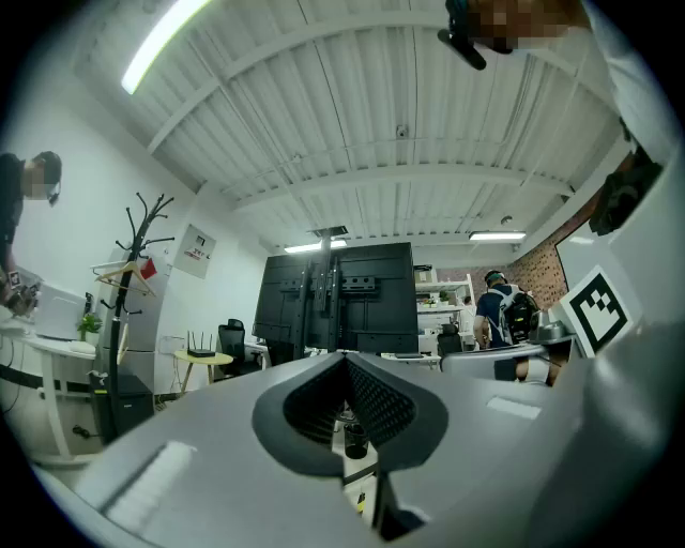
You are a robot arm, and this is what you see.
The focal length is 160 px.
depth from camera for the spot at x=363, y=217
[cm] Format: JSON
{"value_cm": 264.1}

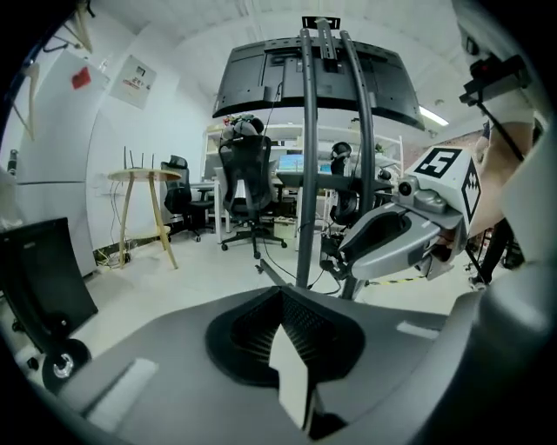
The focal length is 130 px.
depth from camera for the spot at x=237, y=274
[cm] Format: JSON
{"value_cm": 88.1}

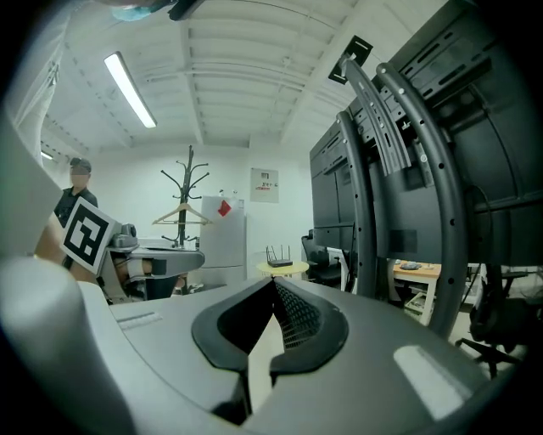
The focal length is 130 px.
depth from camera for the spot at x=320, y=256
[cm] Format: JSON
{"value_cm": 212.4}

